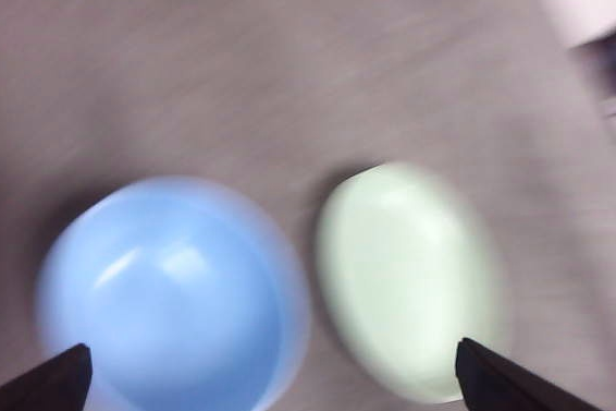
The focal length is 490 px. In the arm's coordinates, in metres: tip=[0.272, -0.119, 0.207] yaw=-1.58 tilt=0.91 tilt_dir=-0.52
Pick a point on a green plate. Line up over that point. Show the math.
Green plate: at (409, 270)
Spot straight below the gripper: (94, 409)
Offset right in the image ≈ 0.248 m
Offset up in the image ≈ 0.120 m
Image right, in the arm's axes = (cos(yaw), sin(yaw)) = (cos(-1.58), sin(-1.58)) = (-0.009, -1.000)
Image up, in the arm's axes = (-sin(yaw), cos(yaw)) = (1.000, -0.009)
Move = offset right × image right + offset up × image up = 0.248 × (-0.009, -1.000) + 0.120 × (1.000, -0.009) = (0.118, -0.249) m
New position = tip + move = (0.272, -0.119) + (0.118, -0.249) = (0.390, -0.368) m
Length of the move = √(0.118² + (-0.249)²) = 0.276 m
Lined up before moving (within 0.02 m)? 0.276 ≥ 0.02, so no
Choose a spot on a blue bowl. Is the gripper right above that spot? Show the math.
Blue bowl: at (179, 283)
Spot straight below the gripper: (94, 409)
Offset right in the image ≈ 0.040 m
Offset up in the image ≈ 0.076 m
Image right, in the arm's axes = (cos(yaw), sin(yaw)) = (cos(-1.58), sin(-1.58)) = (-0.009, -1.000)
Image up, in the arm's axes = (-sin(yaw), cos(yaw)) = (1.000, -0.009)
Move = offset right × image right + offset up × image up = 0.040 × (-0.009, -1.000) + 0.076 × (1.000, -0.009) = (0.076, -0.041) m
New position = tip + move = (0.272, -0.119) + (0.076, -0.041) = (0.348, -0.160) m
Length of the move = √(0.076² + (-0.041)²) = 0.086 m
Lined up (within 0.02 m)? 0.086 ≥ 0.02, so no
